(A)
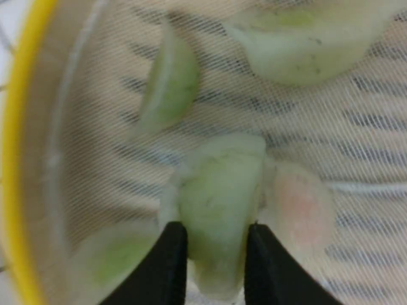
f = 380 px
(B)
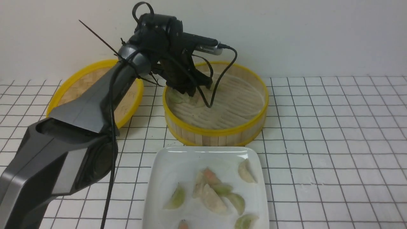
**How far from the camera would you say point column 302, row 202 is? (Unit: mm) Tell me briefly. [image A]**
About 149 mm.

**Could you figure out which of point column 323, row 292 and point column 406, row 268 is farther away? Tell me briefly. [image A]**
Point column 406, row 268 is more distant.

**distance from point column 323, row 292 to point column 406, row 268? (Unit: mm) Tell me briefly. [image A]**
That's roughly 94 mm.

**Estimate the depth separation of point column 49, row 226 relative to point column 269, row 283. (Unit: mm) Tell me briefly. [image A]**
85 mm, approximately.

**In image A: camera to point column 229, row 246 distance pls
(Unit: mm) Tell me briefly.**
108 mm or so.

